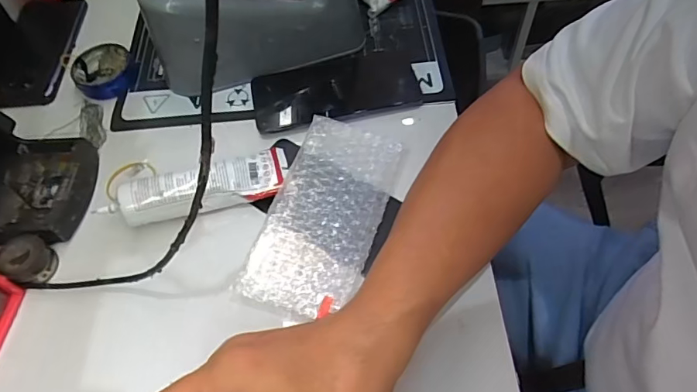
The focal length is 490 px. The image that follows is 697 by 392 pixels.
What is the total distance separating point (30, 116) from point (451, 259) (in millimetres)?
454

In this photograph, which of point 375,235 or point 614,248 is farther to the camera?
point 614,248

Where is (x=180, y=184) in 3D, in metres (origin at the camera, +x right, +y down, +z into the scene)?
(-0.139, -0.009, 0.400)

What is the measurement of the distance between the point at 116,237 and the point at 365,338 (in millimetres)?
261

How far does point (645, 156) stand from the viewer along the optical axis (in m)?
0.358

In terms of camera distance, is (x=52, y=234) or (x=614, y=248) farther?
(x=614, y=248)

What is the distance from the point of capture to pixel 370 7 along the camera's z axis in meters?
0.543

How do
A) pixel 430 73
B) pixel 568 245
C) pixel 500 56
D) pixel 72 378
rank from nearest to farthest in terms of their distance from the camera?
pixel 72 378
pixel 430 73
pixel 568 245
pixel 500 56

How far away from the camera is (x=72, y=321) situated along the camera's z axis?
0.372m

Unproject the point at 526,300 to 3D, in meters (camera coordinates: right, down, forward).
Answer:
(0.195, 0.115, 0.534)

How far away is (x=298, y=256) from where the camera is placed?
0.377 metres

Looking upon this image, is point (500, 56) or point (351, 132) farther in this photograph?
point (500, 56)

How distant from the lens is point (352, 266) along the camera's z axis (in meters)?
0.381

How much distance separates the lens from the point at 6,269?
1.238ft

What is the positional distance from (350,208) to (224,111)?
17.8cm

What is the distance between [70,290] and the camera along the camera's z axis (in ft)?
1.254

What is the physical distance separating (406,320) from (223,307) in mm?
173

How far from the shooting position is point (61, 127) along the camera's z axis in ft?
1.607

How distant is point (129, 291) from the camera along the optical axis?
0.383 metres

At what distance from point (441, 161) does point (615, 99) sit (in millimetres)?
115

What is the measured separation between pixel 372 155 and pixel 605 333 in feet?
0.838

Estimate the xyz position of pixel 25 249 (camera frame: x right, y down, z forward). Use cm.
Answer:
(-25.8, 4.2, 38.8)

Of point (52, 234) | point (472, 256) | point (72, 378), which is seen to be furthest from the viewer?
point (52, 234)
